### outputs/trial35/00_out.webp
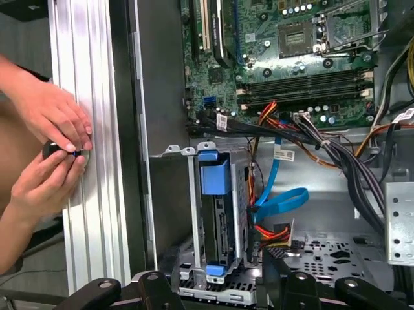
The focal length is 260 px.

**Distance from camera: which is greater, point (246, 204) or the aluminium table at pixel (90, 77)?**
the aluminium table at pixel (90, 77)

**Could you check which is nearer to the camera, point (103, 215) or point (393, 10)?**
point (393, 10)

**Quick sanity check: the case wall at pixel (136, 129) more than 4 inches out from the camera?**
yep

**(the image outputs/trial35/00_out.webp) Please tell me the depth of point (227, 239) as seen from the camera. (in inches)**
9.5 inches

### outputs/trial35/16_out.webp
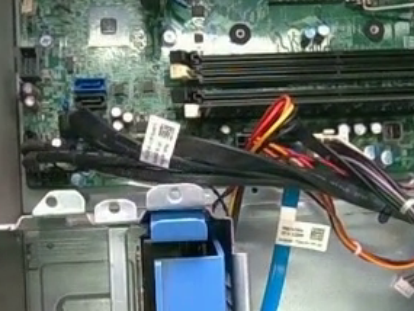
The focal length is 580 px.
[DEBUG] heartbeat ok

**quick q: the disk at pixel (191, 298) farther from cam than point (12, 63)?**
nope

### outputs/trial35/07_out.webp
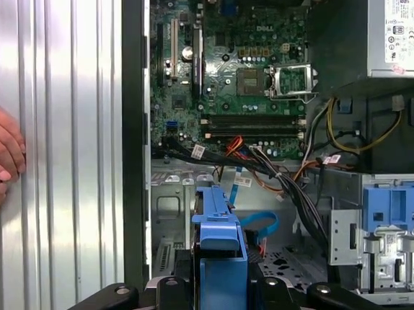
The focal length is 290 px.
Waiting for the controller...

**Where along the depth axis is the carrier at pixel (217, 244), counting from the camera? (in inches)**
4.9 inches

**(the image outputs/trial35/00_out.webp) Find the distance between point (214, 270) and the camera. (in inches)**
9.2 inches

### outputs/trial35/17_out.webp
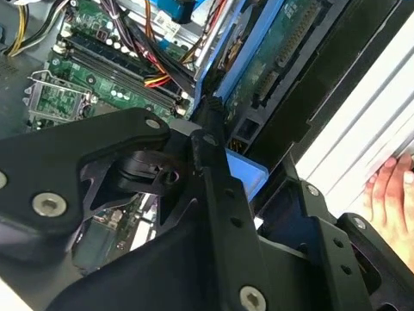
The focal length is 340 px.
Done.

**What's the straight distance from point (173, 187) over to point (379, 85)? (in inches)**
14.9 inches

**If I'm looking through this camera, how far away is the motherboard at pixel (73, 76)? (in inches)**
16.1 inches

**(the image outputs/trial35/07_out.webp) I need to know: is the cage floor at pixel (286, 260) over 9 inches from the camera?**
yep

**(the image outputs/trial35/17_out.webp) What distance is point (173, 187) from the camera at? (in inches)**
4.3 inches

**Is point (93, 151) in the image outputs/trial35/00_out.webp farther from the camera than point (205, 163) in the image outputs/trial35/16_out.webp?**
yep

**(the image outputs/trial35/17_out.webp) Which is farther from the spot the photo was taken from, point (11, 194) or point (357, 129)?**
point (357, 129)

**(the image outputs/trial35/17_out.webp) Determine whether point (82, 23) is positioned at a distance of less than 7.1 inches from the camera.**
nope

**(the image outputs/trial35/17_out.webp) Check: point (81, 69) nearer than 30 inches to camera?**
yep

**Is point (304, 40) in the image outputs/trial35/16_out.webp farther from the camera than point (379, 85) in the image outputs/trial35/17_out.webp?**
nope

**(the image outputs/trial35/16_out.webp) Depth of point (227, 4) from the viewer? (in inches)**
12.9 inches

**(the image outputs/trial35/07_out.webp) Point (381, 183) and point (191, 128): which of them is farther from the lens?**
point (191, 128)

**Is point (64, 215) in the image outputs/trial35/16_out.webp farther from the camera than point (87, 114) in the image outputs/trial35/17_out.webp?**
nope

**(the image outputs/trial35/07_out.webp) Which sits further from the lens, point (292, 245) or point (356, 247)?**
point (292, 245)

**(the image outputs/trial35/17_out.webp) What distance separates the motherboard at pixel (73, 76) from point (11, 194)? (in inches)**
14.9 inches

